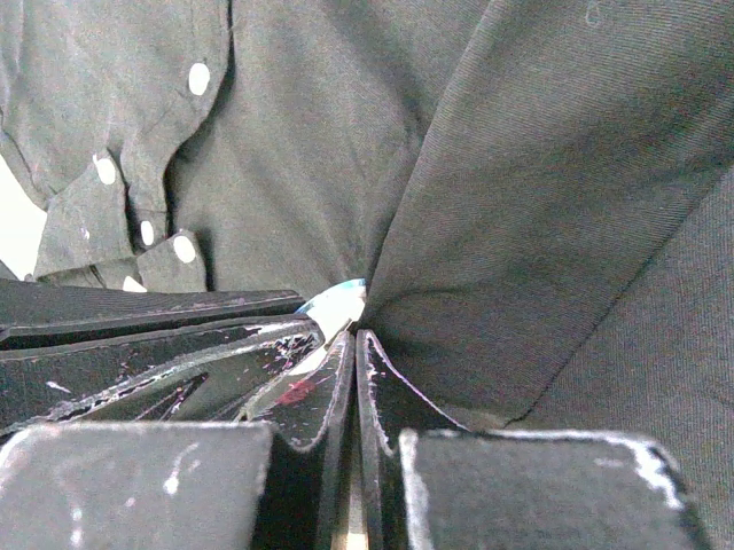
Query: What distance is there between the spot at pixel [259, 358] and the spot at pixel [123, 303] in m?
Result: 0.035
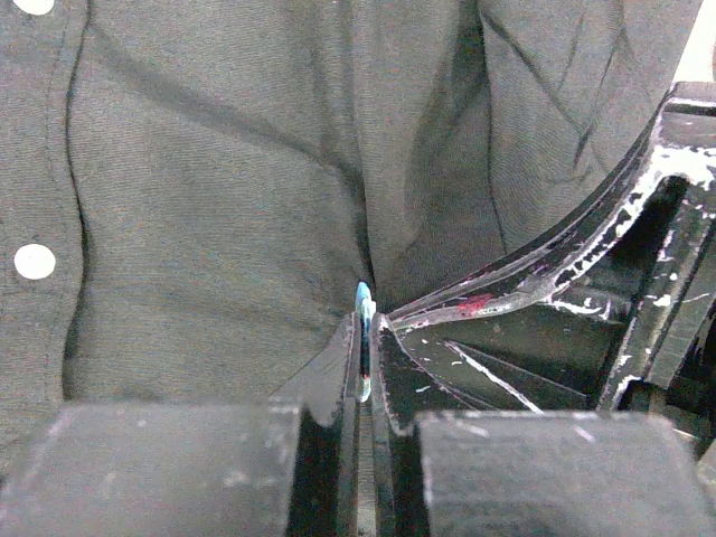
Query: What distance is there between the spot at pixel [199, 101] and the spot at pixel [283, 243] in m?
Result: 0.059
